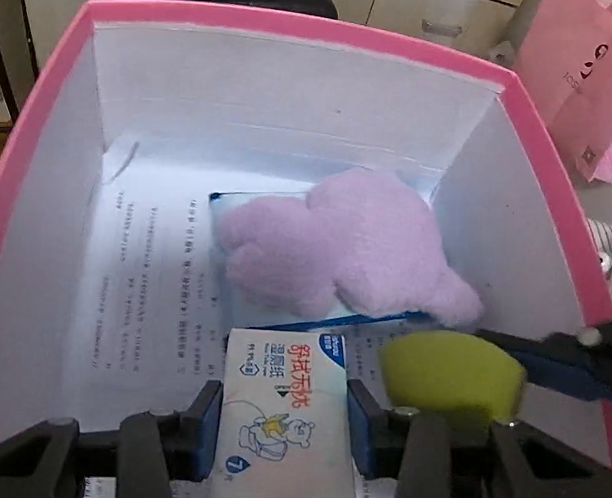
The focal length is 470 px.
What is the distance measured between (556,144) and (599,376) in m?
0.75

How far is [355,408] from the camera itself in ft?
0.42

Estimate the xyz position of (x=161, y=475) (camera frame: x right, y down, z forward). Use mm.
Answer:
(-25, 39, 71)

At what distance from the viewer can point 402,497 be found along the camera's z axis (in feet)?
0.22

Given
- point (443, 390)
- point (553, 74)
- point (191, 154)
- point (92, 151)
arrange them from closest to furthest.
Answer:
point (443, 390)
point (92, 151)
point (191, 154)
point (553, 74)

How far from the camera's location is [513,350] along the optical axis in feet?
0.46

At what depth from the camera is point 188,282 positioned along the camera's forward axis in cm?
22.5

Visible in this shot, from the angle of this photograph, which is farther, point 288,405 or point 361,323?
point 361,323

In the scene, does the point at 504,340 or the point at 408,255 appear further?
the point at 408,255

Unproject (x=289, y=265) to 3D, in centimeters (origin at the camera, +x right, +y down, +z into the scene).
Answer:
(-0.7, 0.7, 19.3)

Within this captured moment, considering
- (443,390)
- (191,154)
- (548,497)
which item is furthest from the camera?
(191,154)

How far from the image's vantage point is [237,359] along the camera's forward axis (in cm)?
15.0

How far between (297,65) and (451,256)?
13.5 centimetres

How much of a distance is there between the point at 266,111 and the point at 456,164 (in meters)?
0.11

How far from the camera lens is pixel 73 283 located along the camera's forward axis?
198 mm

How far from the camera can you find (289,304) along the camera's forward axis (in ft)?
0.64

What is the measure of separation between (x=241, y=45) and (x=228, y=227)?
82 mm

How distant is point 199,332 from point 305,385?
0.281 ft

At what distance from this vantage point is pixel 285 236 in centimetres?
19.6

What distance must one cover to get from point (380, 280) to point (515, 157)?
89 millimetres

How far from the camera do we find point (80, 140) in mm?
187

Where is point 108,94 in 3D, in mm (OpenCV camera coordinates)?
(-96, -78, 206)

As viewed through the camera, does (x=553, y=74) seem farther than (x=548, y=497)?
Yes
